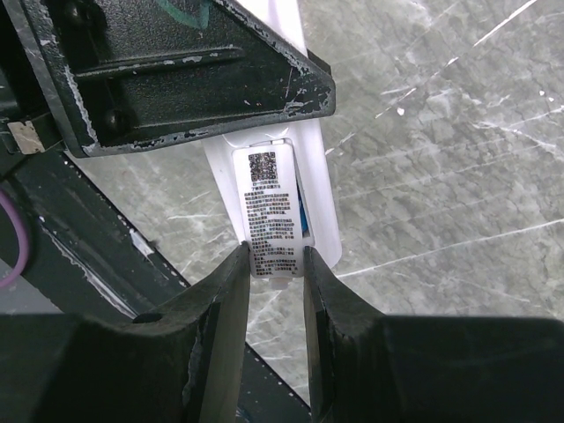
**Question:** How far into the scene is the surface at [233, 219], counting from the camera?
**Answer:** I'd estimate 15.7 centimeters.

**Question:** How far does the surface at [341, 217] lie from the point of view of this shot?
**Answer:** It's 32.6 centimeters away.

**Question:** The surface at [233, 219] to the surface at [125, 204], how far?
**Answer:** That's roughly 20.3 centimeters.

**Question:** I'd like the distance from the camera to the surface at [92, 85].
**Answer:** It's 10.1 centimeters away.

